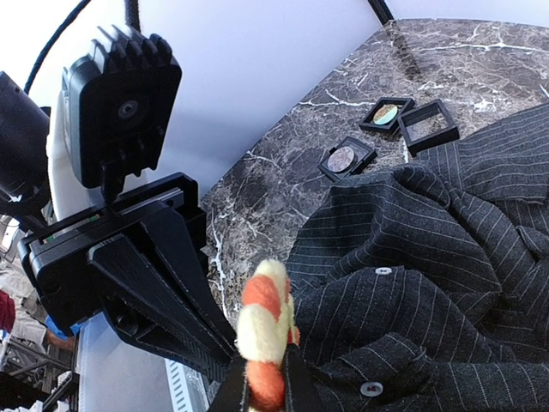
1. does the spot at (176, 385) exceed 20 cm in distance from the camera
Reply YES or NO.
YES
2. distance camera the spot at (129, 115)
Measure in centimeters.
8.3 cm
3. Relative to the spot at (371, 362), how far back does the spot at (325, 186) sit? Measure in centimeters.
29.3 cm
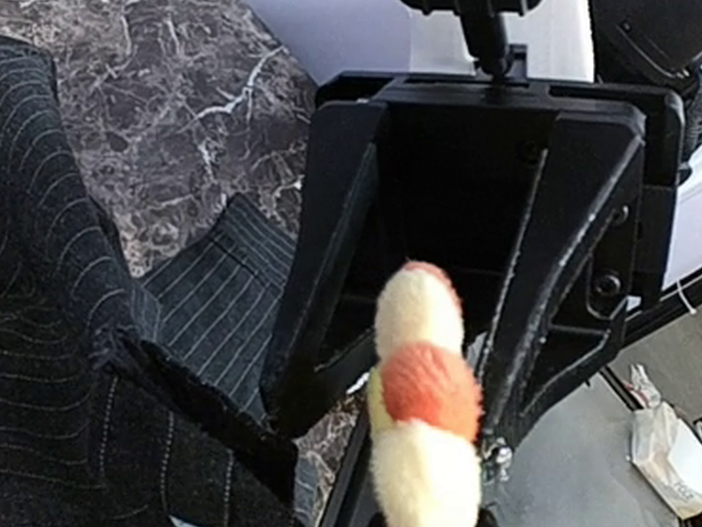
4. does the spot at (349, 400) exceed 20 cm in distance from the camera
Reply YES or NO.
YES
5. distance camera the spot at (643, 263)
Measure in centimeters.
16.5 cm
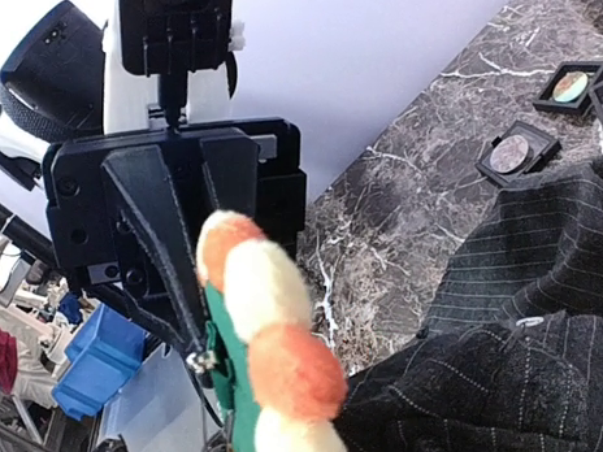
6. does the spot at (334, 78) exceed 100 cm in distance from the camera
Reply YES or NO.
NO
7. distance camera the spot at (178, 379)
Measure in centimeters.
63.4 cm
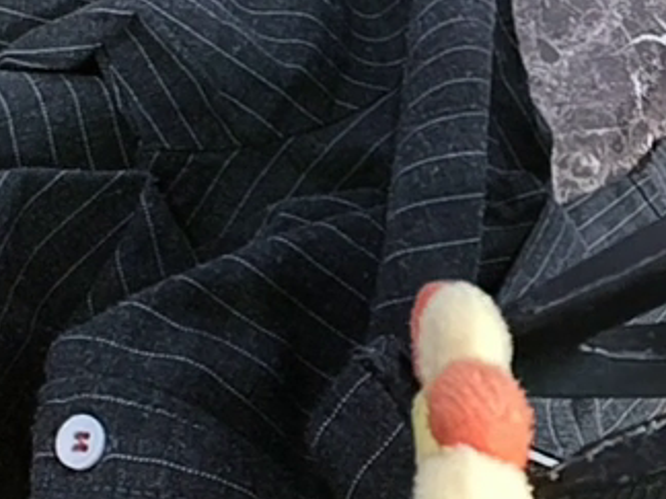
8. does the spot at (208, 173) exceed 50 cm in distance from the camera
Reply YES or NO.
NO
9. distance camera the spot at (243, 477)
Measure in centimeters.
14.0 cm
